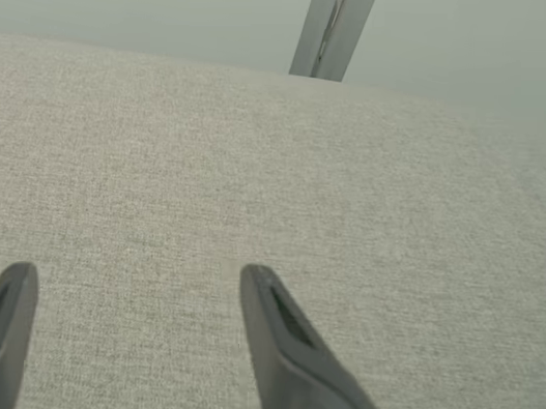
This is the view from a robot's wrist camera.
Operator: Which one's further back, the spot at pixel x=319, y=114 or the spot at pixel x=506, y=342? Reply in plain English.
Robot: Of the spot at pixel x=319, y=114 and the spot at pixel x=506, y=342, the one farther from the camera is the spot at pixel x=319, y=114.
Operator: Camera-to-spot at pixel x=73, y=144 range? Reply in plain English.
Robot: The spot at pixel x=73, y=144 lies at roughly 10.4 in from the camera.
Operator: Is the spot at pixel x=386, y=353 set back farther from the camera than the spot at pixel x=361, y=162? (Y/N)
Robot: N
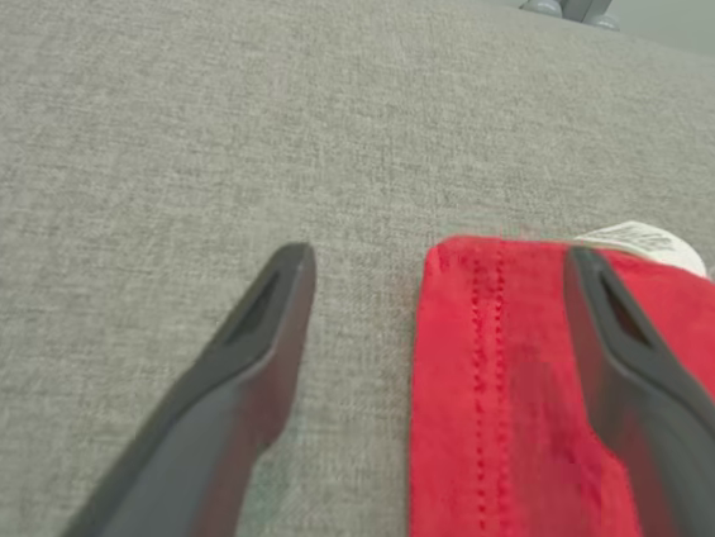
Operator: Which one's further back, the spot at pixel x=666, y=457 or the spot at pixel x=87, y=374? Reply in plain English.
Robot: Of the spot at pixel x=666, y=457 and the spot at pixel x=87, y=374, the one farther from the camera is the spot at pixel x=87, y=374.
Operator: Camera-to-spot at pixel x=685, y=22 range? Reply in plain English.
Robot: The spot at pixel x=685, y=22 lies at roughly 21.3 in from the camera.
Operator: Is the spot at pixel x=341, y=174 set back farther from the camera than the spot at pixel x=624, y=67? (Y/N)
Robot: N
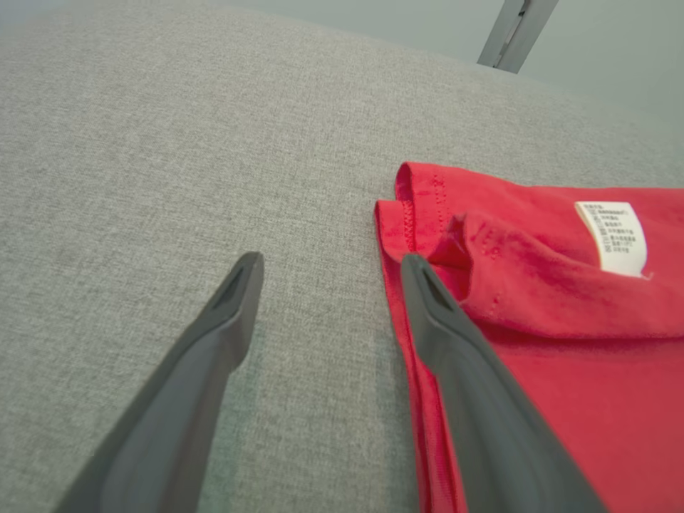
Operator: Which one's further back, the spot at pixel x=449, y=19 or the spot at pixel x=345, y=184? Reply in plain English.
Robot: Of the spot at pixel x=449, y=19 and the spot at pixel x=345, y=184, the one farther from the camera is the spot at pixel x=449, y=19.
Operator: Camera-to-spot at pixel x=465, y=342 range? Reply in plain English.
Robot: The spot at pixel x=465, y=342 lies at roughly 3.0 in from the camera.
